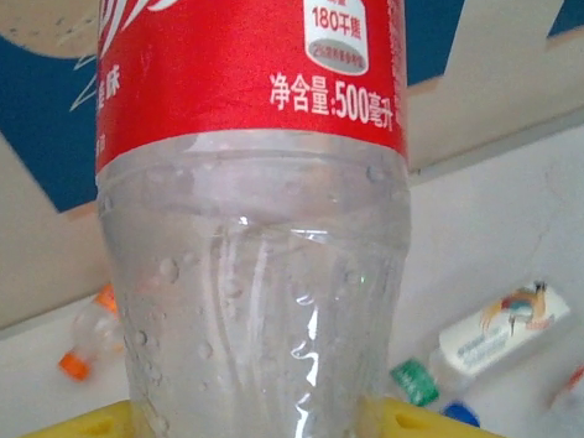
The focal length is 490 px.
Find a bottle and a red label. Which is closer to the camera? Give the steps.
Bottle: at (98, 335), depth ≈ 48.8 cm
Red label: at (222, 38), depth ≈ 6.8 cm
Depths: 6.8 < 48.8
Closer: red label
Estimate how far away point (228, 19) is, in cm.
6.8
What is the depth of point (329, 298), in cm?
6.9
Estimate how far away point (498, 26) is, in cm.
47.8
